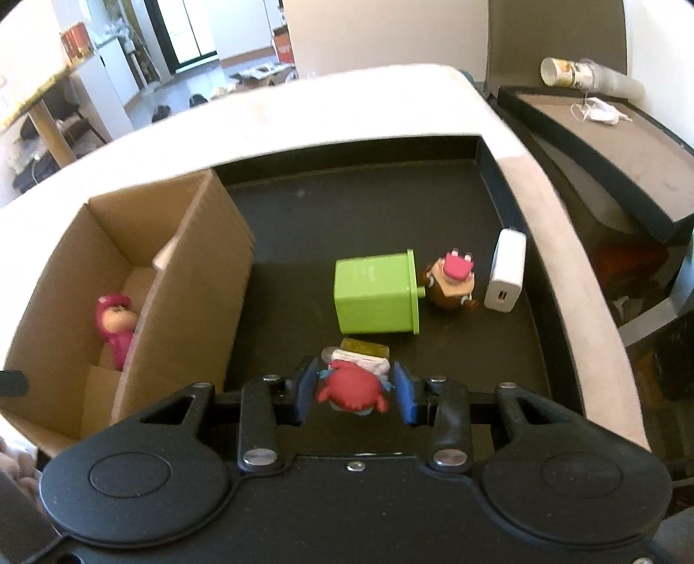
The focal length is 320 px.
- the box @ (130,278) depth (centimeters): 25
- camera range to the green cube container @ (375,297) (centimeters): 18
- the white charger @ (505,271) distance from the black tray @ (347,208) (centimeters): 15
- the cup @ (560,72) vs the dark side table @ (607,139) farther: cup
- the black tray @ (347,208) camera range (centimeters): 28
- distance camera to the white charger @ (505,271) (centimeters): 19
